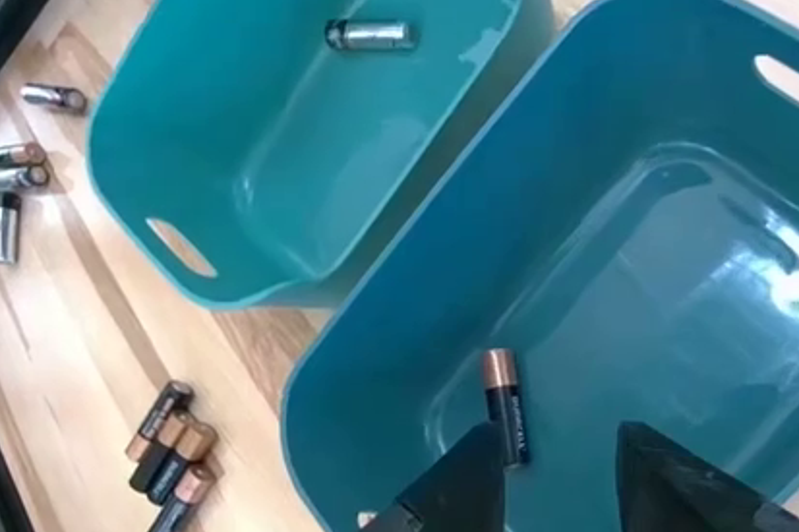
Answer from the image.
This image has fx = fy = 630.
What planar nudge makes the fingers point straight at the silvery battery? The end effector points straight at the silvery battery after shifting 7.5 centimetres to the left and 9.4 centimetres up.
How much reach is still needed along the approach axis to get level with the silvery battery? Along the gripper's pointing direction, the silvery battery lies ahead of the fingertips by 25.8 centimetres.
